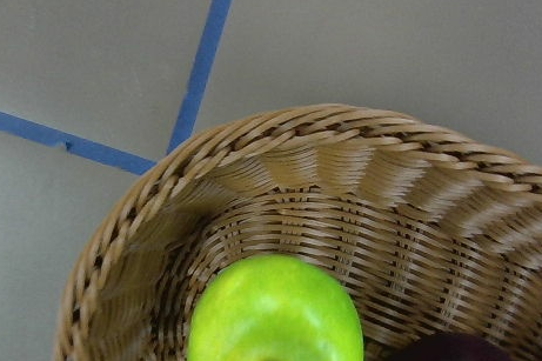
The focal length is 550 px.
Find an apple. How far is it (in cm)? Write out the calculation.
Position in the image: (276, 341)
Edges: (187, 346), (362, 346)
Apparent size = 362 − 187 = 175 px
Actual size ≈ 7.7 cm
Depth = focal length × actual size ÷ apparent size = 550 × 7.7 ÷ 175 = 24.2 cm
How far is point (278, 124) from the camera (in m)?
0.232
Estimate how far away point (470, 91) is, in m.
0.303
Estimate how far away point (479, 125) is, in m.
0.305
